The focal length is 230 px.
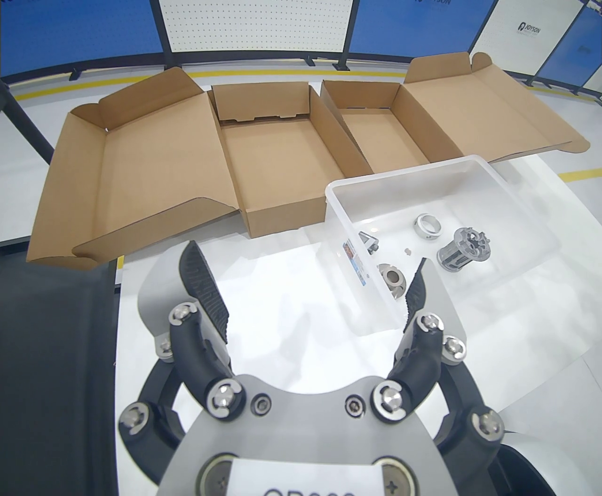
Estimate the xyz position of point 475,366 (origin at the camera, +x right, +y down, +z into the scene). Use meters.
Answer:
(0.239, 0.156, 0.286)

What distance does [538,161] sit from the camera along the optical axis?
549 mm

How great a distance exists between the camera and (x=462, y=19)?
158.9 cm

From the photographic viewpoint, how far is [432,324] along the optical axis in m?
0.081

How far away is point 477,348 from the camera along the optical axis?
29.8 cm

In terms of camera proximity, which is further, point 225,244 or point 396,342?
point 225,244

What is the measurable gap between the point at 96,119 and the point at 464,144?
717 mm

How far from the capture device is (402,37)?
1681 millimetres

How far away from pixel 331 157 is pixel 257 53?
5.529 ft

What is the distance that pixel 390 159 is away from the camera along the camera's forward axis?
475 mm

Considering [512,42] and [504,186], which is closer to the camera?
[504,186]

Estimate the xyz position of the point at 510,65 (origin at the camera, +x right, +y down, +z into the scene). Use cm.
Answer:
(204.4, -177.8, 189.7)

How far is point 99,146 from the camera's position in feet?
1.293

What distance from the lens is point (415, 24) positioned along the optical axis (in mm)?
1605

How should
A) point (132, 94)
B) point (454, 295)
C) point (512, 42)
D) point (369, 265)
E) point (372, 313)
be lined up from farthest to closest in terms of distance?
point (512, 42) → point (132, 94) → point (454, 295) → point (372, 313) → point (369, 265)

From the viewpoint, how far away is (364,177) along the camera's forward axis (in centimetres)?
31.2

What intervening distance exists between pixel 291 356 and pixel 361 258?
14.7cm

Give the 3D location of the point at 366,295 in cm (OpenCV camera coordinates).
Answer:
(8.5, 5.5, 27.5)

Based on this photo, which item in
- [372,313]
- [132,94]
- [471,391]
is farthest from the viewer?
[132,94]

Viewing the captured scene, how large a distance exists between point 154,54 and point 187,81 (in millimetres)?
1496

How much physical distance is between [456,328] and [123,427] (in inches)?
4.74

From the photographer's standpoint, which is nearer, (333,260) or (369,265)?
(369,265)

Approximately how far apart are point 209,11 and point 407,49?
5.100 ft
